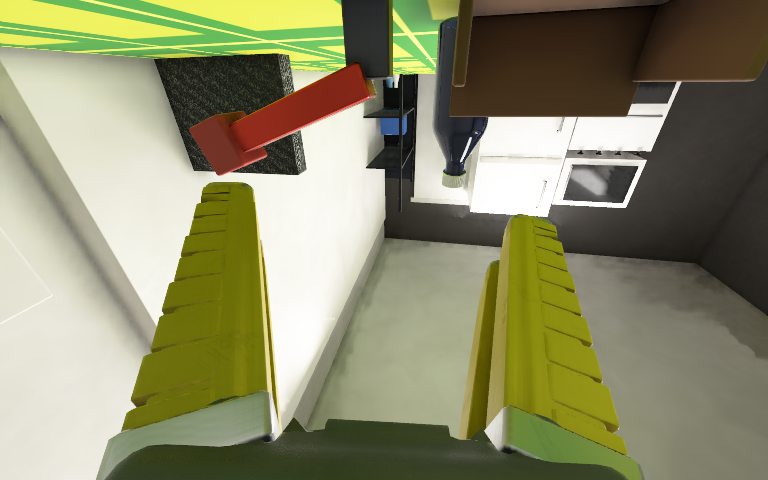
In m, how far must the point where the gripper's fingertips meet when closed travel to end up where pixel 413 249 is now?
3.494

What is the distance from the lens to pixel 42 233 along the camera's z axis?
0.513 metres

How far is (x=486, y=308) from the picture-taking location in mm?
125

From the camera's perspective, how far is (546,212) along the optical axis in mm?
2665

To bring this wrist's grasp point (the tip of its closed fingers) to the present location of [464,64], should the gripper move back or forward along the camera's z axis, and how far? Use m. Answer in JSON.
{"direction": "forward", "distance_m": 0.033}

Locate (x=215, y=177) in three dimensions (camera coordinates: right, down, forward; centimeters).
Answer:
(-49.0, -18.2, 80.7)

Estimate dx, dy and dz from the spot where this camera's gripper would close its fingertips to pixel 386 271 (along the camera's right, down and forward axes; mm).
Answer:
(30, 367, 3059)

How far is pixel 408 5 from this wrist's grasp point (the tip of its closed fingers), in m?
0.216

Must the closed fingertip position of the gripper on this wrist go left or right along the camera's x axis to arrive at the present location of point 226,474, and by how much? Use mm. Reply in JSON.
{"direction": "left", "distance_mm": 22}

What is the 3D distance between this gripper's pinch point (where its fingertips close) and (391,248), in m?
3.506

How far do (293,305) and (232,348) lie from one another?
1.361 meters

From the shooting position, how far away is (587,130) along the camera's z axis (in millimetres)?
2278

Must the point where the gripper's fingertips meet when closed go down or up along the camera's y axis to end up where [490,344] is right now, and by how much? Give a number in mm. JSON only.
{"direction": "down", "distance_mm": 44}

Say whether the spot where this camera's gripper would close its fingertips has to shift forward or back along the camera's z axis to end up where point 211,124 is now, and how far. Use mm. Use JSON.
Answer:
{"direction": "forward", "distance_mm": 20}

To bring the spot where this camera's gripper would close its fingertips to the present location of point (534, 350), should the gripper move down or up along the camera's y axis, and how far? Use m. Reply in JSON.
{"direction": "down", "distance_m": 0.032}

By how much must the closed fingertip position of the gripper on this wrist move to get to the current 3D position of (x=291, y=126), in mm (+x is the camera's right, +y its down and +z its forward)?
(-53, -63, 16)

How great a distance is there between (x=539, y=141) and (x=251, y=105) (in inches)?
97.11

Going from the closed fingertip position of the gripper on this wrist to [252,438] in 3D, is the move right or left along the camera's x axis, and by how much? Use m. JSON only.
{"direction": "left", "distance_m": 0.021}

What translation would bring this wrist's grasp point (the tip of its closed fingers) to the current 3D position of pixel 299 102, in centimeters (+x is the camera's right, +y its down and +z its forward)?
(-4.6, -7.4, 0.8)

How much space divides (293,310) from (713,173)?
4.117m
